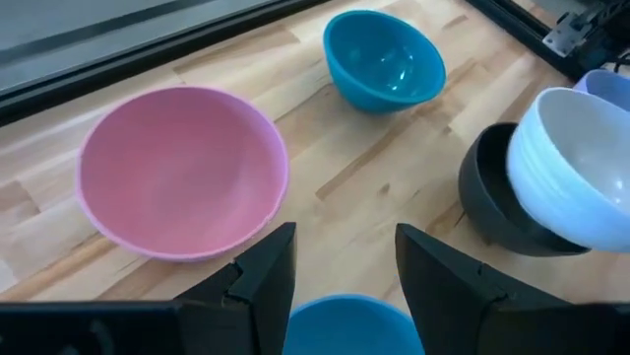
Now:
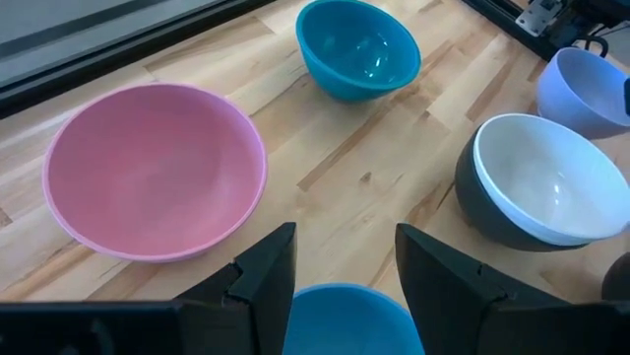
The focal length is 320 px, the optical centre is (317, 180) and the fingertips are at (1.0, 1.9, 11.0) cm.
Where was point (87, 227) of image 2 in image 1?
[113, 222]
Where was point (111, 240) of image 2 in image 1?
[135, 235]
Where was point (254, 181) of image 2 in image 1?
[275, 186]
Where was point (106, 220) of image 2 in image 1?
[130, 216]
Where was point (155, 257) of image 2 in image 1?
[175, 256]
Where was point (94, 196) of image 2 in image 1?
[120, 192]
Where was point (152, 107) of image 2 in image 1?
[179, 109]
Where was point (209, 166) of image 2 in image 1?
[230, 168]
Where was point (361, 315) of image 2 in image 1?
[371, 326]
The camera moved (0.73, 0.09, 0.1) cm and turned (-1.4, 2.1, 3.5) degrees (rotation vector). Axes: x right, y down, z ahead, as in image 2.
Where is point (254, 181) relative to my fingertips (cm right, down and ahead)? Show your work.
In image 1: (275, 186)
Lens distortion: small
With the camera's turn undone = (275, 186) rotated by (1.4, -2.1, -3.5) degrees = (263, 181)
Disparity in x = 263 − 254 = 9 px, too small to triangulate
Estimated depth ≈ 26.6 cm
Right of the camera = (x − centre x) × depth / focal length = (254 − 317) × 26.6 / 320 = -5.2 cm
Down from the camera = (y − centre y) × depth / focal length = (181 − 180) × 26.6 / 320 = 0.1 cm
From the fingertips = (right, down, depth) − fingertips = (-5.2, 0.1, 26.6) − (1.0, 1.9, 11.0) = (-6.2, -1.8, 15.6) cm
Between the fingers? no
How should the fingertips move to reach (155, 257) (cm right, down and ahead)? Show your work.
In image 1: (175, 256)
Lens distortion: small, but there's too little parallax to triangulate reliably
Estimated depth ≈ 20.2 cm
Right of the camera ≈ -10.4 cm
Down from the camera ≈ 4.9 cm
From the fingertips = (right, down, depth) − fingertips = (-10.4, 4.9, 20.2) − (1.0, 1.9, 11.0) = (-11.4, 3.0, 9.2) cm
Between the fingers? no
